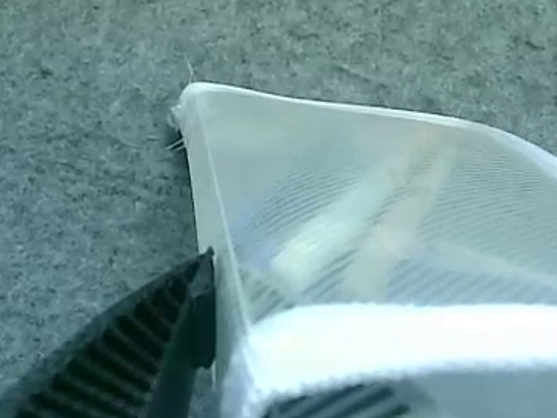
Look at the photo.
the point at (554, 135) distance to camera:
12.1 inches
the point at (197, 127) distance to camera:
10.5 inches
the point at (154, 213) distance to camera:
11.0 inches
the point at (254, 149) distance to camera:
9.9 inches
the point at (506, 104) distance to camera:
12.1 inches
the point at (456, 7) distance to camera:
12.3 inches
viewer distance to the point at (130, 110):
11.3 inches
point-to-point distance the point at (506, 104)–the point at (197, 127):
5.3 inches
